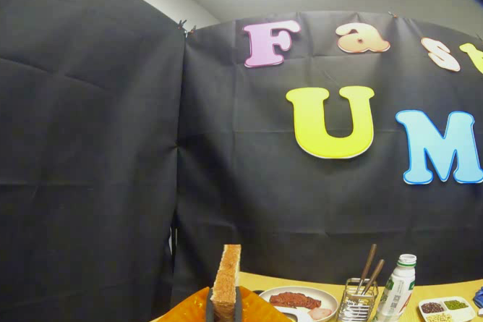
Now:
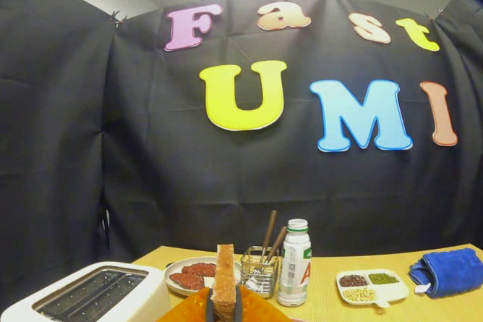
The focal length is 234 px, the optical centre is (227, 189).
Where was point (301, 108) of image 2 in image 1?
[388, 138]
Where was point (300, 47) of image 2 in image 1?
[382, 73]
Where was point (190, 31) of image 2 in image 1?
[270, 48]
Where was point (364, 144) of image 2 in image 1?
[444, 177]
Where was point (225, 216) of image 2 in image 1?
[311, 245]
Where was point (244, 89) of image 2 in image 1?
[334, 115]
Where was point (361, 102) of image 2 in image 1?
[442, 134]
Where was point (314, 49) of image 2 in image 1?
[395, 76]
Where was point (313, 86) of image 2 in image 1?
[398, 116]
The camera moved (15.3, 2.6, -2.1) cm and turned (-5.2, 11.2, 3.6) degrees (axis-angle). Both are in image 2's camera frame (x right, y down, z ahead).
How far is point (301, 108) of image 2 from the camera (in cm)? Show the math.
Same point in image 1: (388, 138)
Lens distortion: too large to triangulate
Depth by eye ≈ 74.6 cm
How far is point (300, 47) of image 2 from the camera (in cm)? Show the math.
Same point in image 1: (382, 73)
Lens distortion: too large to triangulate
Depth by eye ≈ 72.0 cm
